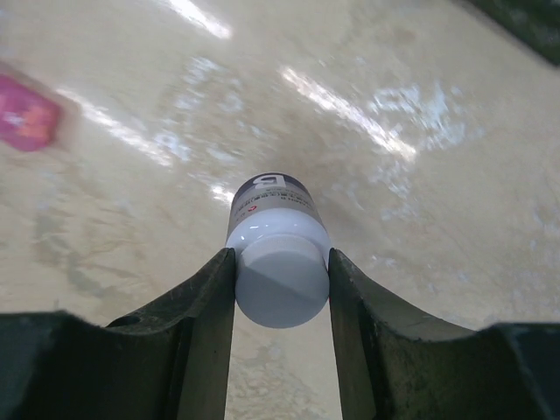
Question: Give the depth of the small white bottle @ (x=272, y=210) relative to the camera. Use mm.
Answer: 150 mm, roughly.

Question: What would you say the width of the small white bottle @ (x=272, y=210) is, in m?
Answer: About 0.041 m across.

